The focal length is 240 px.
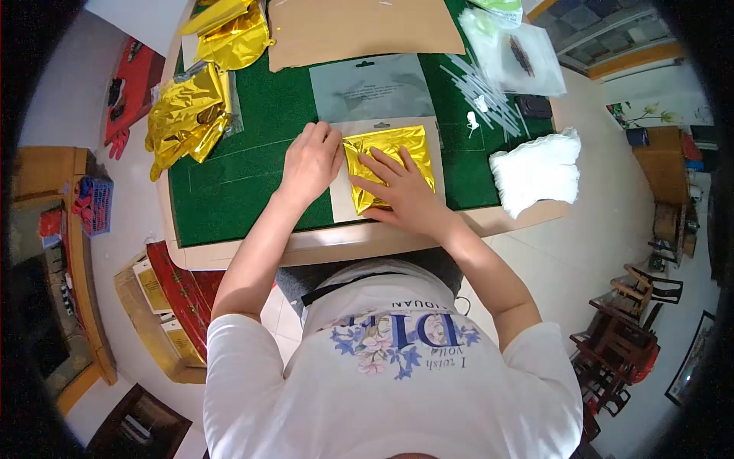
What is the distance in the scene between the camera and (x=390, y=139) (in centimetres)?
36.1

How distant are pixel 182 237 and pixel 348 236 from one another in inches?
13.45

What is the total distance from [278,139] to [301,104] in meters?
0.071

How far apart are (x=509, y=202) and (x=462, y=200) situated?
0.087 m

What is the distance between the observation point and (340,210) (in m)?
0.378

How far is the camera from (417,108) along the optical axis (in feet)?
1.183

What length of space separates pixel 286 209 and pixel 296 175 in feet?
0.154

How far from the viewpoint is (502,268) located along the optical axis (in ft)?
1.000

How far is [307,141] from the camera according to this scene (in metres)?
0.292

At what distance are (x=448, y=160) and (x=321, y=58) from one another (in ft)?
0.971

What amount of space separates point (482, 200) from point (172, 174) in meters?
0.617

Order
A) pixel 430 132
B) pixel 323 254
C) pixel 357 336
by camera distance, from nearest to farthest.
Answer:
pixel 357 336 → pixel 430 132 → pixel 323 254

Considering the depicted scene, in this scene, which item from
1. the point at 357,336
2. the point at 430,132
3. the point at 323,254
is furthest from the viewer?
the point at 323,254

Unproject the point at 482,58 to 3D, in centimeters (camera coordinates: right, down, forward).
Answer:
(23.6, -35.0, 35.0)

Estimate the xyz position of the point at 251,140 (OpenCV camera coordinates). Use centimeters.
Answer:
(-20.5, -15.0, 35.3)

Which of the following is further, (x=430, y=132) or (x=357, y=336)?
(x=430, y=132)

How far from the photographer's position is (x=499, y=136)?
1.255ft

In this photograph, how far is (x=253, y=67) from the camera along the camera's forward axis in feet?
1.083

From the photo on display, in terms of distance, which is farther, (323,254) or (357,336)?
(323,254)

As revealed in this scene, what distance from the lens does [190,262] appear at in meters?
0.373

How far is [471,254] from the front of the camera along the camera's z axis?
31.4cm

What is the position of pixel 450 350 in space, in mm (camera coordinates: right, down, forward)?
(90, 138, 223)
